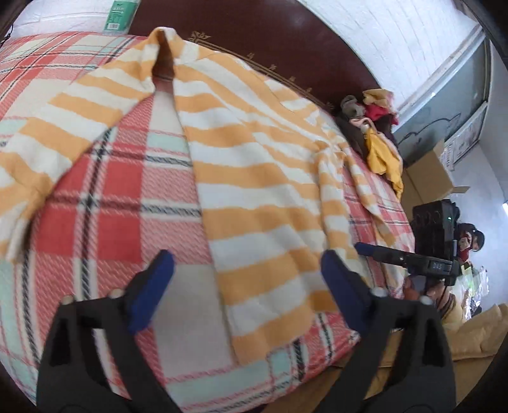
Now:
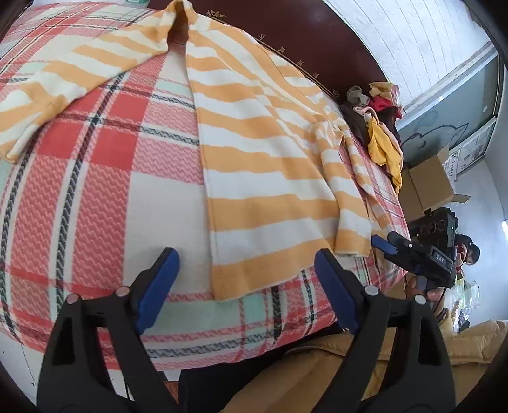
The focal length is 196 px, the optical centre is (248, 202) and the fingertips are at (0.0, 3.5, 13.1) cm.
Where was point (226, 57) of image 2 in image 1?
[220, 90]
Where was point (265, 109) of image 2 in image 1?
[266, 153]
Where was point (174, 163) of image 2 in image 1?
[186, 245]
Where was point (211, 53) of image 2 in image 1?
[203, 89]
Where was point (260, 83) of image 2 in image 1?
[258, 115]
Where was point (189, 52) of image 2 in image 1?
[178, 92]
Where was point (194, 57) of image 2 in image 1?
[184, 96]
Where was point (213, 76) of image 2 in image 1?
[207, 117]
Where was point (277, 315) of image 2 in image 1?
[300, 363]
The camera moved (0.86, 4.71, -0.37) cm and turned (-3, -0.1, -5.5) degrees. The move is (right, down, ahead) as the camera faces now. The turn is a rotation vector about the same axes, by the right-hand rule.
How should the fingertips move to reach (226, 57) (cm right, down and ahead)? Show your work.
Same point in image 1: (220, 90)
Lens distortion: too large to triangulate
Estimated depth ≈ 22.5 cm
Right of the camera ≈ -3.1 cm
Down from the camera ≈ -21.2 cm
From the fingertips = (right, down, depth) - fingertips = (-3.1, -21.2, 22.5) - (0.0, 3.5, 13.1) = (-3.1, -24.7, 9.4) cm
Between the fingers? no
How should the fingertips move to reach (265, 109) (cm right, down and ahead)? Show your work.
Same point in image 1: (266, 153)
Lens distortion: too large to triangulate
Estimated depth ≈ 21.3 cm
Right of the camera ≈ 2.0 cm
Down from the camera ≈ -11.0 cm
From the fingertips = (right, down, depth) - fingertips = (2.0, -11.0, 21.3) - (0.0, 3.5, 13.1) = (2.0, -14.5, 8.2) cm
Between the fingers? no
